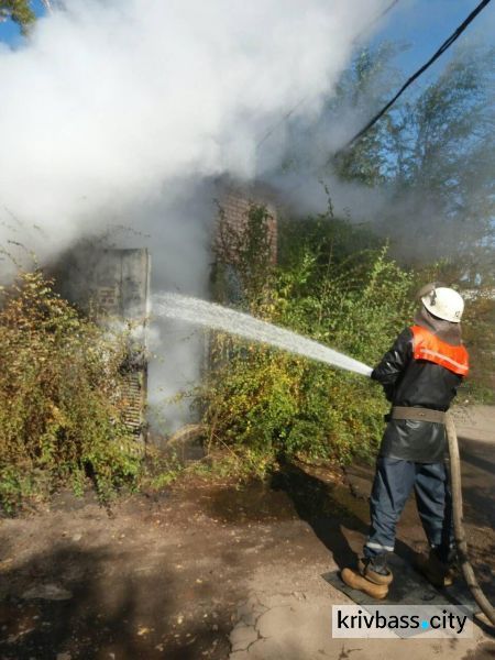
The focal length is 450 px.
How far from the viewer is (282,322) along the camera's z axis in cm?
514

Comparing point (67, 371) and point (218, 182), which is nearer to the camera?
point (67, 371)

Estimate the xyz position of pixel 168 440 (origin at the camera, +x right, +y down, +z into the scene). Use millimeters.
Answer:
(-858, 1206, 4949)

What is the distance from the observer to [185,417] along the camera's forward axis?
5.30 m

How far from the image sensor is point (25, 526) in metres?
3.31

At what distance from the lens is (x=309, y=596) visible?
2.67 meters

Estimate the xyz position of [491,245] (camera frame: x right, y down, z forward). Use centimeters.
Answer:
(439, -152, 818)

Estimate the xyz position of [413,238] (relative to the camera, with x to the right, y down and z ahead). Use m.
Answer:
(3.31, -1.83, 9.06)

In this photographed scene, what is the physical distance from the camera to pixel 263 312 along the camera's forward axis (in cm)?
512

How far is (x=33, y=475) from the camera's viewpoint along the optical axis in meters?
3.82

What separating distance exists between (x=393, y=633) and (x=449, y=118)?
11139 mm

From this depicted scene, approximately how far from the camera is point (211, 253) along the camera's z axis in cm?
640

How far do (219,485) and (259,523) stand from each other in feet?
2.33

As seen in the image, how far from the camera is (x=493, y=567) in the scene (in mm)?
3145

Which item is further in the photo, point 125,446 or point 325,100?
point 325,100

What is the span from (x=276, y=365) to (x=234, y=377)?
0.47 metres

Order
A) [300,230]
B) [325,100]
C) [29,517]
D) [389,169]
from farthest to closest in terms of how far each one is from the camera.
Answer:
[389,169] > [300,230] > [325,100] > [29,517]

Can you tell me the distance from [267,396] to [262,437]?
434mm

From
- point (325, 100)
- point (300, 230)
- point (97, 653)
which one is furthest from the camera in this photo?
point (300, 230)

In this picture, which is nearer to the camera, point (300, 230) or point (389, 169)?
point (300, 230)

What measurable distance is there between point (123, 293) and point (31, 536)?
86.7 inches

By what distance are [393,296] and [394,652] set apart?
4.07 m

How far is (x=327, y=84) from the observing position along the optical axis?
523 centimetres
